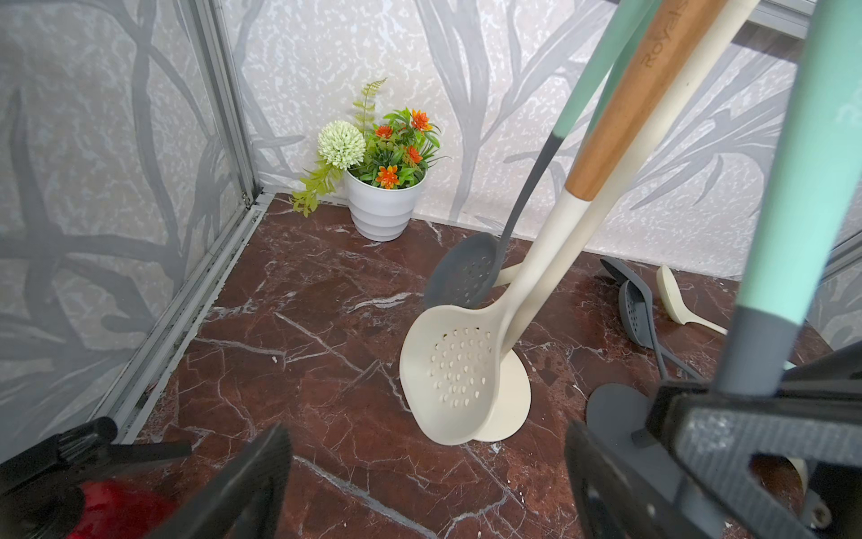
### How far ahead of your fingertips is the marble at (292,358), counting only the way the gripper faces, in centimeters? Return JSON.
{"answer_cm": 22.0}

### With respect to the gripper, is the marble at (292,358) located on the left or on the right? Return JSON.
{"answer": "left"}

